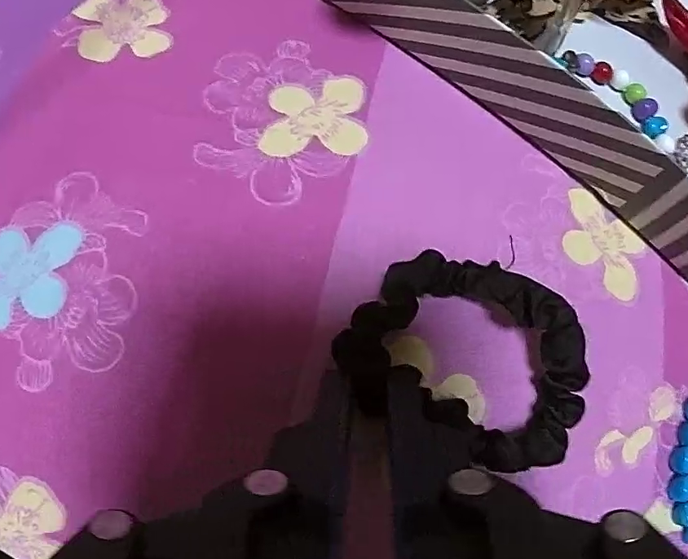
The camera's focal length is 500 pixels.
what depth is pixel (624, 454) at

13.3 centimeters

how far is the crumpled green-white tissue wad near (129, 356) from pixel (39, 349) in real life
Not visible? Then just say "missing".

missing

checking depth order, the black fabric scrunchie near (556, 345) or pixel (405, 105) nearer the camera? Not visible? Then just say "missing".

The black fabric scrunchie near (556, 345)

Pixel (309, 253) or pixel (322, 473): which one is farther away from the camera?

Pixel (309, 253)

